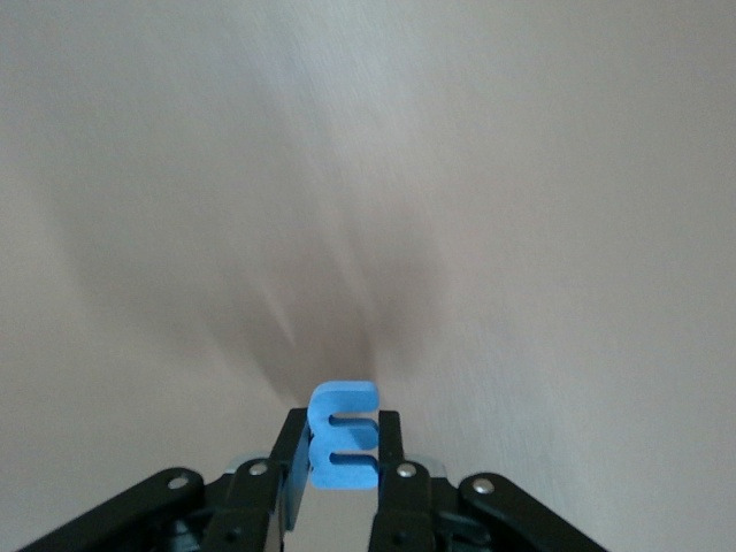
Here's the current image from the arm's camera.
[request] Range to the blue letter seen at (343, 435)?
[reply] It's about 143 millimeters away.
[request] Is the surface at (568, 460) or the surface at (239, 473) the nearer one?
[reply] It looks like the surface at (239, 473) is nearer.
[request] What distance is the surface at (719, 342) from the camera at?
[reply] 177 millimeters from the camera.
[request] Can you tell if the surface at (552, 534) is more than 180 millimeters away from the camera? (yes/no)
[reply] no
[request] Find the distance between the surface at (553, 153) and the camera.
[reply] The depth is 166 millimeters.
